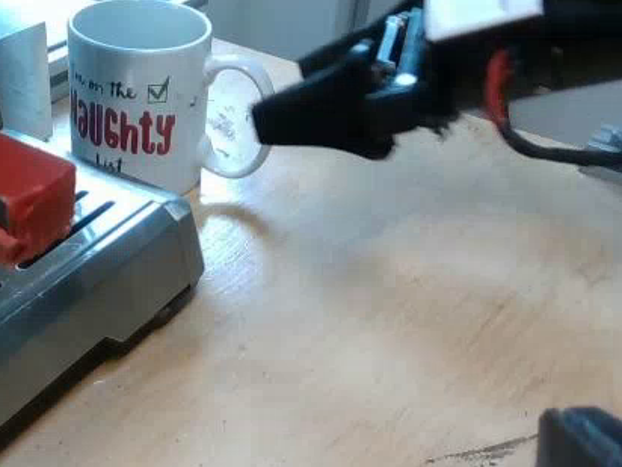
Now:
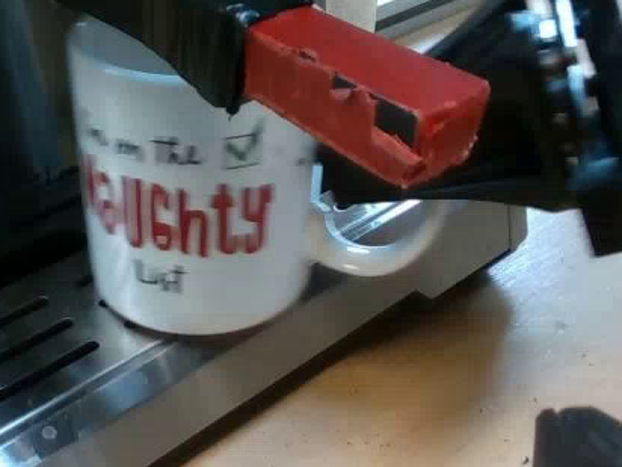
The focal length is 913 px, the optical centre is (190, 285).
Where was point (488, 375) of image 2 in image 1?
[182, 406]
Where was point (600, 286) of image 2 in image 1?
[273, 307]
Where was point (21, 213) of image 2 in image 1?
out of view
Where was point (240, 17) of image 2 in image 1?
out of view
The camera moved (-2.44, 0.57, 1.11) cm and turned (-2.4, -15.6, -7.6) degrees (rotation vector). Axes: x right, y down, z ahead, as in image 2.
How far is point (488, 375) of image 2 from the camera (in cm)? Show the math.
Same point in image 1: (182, 406)
Lens distortion: small
With the camera's turn undone = (182, 406) rotated by (2.4, 15.6, 7.6) degrees = (421, 385)
Shift in x = 421 - 488 = -67 px
Pixels from centre = 421 - 190 = 231 px
Depth = (focal length · move right - pixels from centre · move ahead) / shift = (913 · (-2.44) - 231 · 1.11) / (-67) = (-2227.72 - 256.41) / (-67) = -2484.13 / (-67) = 37.1 cm
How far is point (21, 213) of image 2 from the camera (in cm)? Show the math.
Same point in image 1: out of view, so can't triangulate
Depth ≈ 38.0 cm
